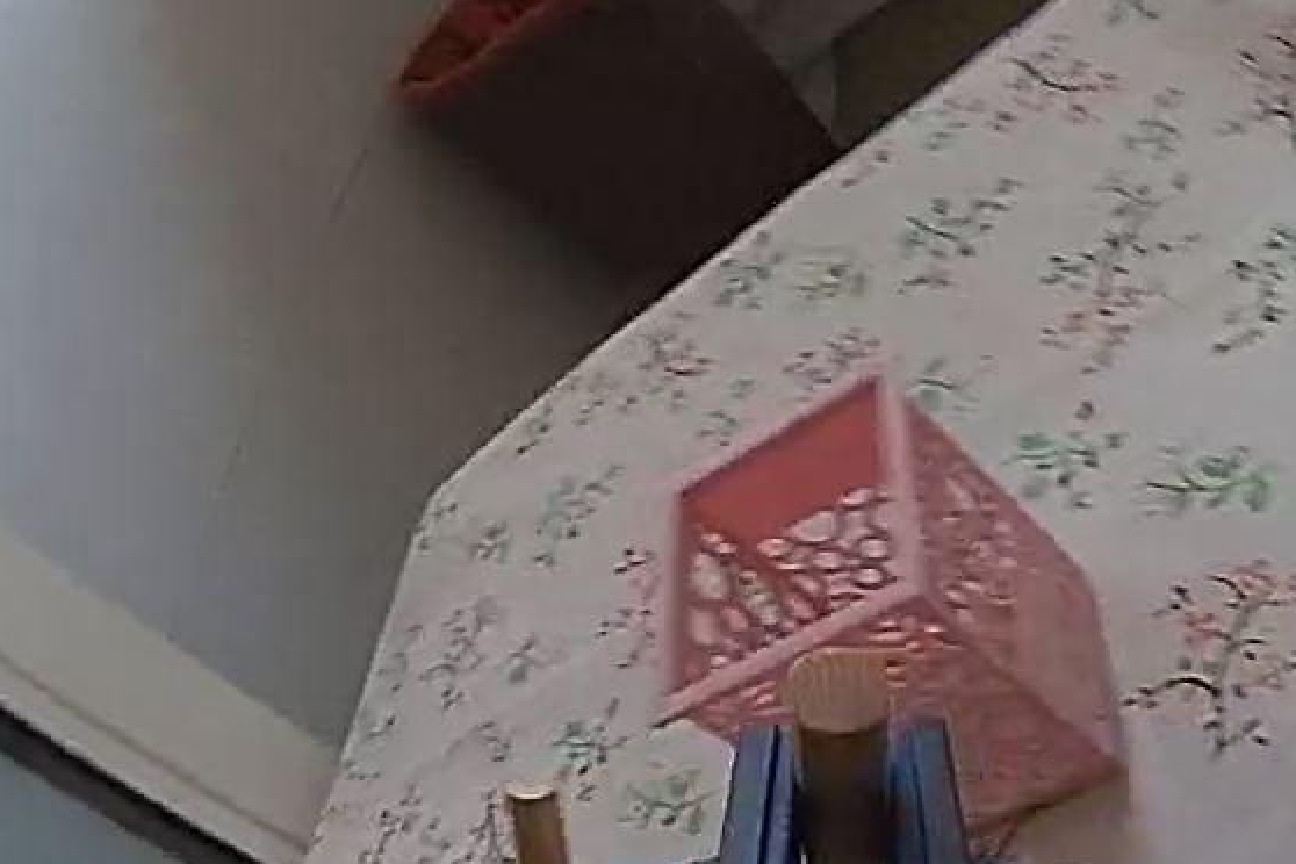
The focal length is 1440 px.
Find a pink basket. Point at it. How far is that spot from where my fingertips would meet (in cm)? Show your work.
Where the fingertips would meet: pixel (858, 815), depth ≈ 12.9 cm
Pink basket: pixel (848, 526), depth ≈ 38.7 cm
Ahead = object depth − fingertip depth = 38.7 − 12.9 = 25.8 cm
Right of the fingertips ≈ 0.0 cm
Down from the fingertips ≈ -0.8 cm
Distance = √(ahead² + right² + down²) = √(25.8² + 0.0² + (-0.8)²) = 25.8 cm
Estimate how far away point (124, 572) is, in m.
0.721
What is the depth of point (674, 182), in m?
1.122
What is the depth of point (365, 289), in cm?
101.0
